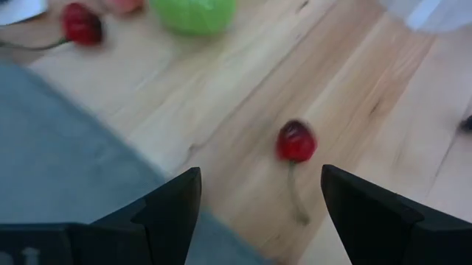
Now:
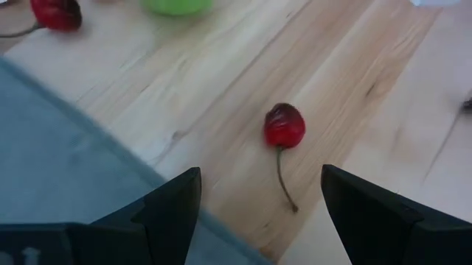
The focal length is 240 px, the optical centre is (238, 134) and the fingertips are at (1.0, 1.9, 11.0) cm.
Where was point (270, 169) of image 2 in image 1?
[282, 182]
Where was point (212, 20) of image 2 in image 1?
[225, 40]
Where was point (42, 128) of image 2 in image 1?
[67, 140]
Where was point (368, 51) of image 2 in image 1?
[371, 71]
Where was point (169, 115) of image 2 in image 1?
[186, 128]
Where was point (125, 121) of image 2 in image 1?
[144, 133]
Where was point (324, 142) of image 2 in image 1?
[333, 156]
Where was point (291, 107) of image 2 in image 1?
[303, 123]
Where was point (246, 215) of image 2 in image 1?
[259, 227]
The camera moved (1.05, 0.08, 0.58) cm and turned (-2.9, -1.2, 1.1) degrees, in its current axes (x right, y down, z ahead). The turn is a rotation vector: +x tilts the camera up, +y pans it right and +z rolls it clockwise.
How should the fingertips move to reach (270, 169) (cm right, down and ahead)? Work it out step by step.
In image 1: (282, 182)
Lens distortion: small
With the camera's turn undone = (282, 182) rotated by (2.9, 1.2, -1.1) degrees = (288, 169)
Parallax in x = 288 − 270 = 18 px
Pixels from centre = 288 − 238 = 50 px
Depth = (focal length × move right − pixels from centre × move ahead) / parallax = (240 × 1.05 − 50 × 0.58) / 18 = (252 − 29) / 18 = 223 / 18 = 12.4 cm
Right of the camera = (x − centre x) × depth / focal length = (270 − 238) × 12.4 / 240 = 1.7 cm
Down from the camera = (y − centre y) × depth / focal length = (169 − 134) × 12.4 / 240 = 1.8 cm
Offset = (right, down, depth) − fingertips = (1.7, 1.8, 12.4) − (1.0, 1.9, 11.0) = (0.7, -0.1, 1.4) cm
Between the fingers? maybe
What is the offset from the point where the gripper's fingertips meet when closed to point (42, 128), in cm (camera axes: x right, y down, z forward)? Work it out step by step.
In image 1: (67, 140)
Lens distortion: small
With the camera's turn undone = (67, 140) rotated by (2.9, 1.2, -1.1) degrees = (75, 131)
Parallax in x = 75 − 42 = 33 px
Pixels from centre = 75 − 238 = -163 px
Depth = (focal length × move right − pixels from centre × move ahead) / parallax = (240 × 1.05 − (-163) × 0.58) / 33 = (252 − (-94.54)) / 33 = 346.54 / 33 = 10.5 cm
Right of the camera = (x − centre x) × depth / focal length = (42 − 238) × 10.5 / 240 = -8.6 cm
Down from the camera = (y − centre y) × depth / focal length = (128 − 134) × 10.5 / 240 = -0.3 cm
Offset = (right, down, depth) − fingertips = (-8.6, -0.3, 10.5) − (1.0, 1.9, 11.0) = (-9.6, -2.2, -0.5) cm
Between the fingers? no
